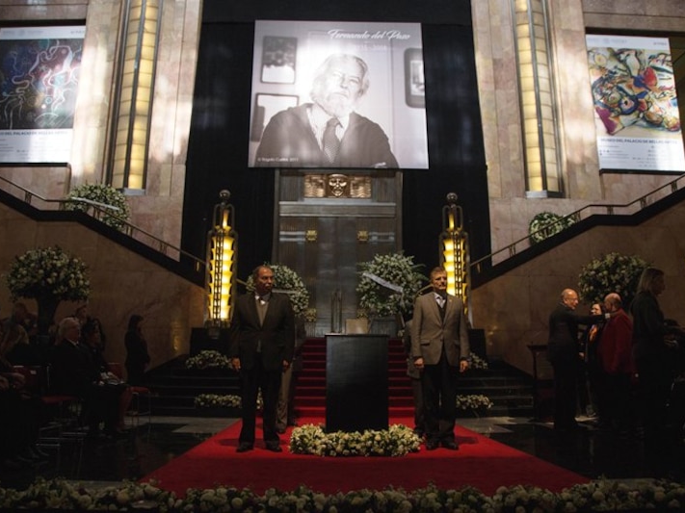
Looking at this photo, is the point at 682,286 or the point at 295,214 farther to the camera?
the point at 295,214

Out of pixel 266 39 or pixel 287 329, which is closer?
pixel 287 329

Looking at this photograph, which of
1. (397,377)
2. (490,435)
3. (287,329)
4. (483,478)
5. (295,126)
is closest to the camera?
(483,478)

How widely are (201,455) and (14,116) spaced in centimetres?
1443

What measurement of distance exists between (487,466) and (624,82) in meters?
15.4

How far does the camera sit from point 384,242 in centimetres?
1629

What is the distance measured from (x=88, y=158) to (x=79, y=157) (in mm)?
249

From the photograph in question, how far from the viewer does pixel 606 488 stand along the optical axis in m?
3.14

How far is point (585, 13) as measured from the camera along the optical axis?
56.7 feet

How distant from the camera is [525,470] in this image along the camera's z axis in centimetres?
435

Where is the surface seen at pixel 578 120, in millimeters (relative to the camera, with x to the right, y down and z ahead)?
(6393, -3681, 16401)

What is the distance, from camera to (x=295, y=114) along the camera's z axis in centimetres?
1578

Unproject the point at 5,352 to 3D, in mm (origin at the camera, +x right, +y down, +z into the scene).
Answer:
(-3587, 1025, 6415)

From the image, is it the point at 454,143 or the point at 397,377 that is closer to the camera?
the point at 397,377

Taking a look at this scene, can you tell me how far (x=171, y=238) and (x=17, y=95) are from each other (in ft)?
19.3

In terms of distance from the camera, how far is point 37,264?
9325mm

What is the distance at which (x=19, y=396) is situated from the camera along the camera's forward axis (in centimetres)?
467

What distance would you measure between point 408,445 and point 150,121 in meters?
13.5

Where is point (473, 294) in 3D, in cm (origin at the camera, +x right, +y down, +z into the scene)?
(272, 78, 1256)

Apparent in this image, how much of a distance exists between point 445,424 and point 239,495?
2782mm

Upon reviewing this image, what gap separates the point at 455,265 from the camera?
40.8ft

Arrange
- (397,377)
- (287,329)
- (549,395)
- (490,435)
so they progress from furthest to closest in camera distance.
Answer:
(397,377) → (549,395) → (490,435) → (287,329)

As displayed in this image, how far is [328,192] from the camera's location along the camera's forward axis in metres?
16.9
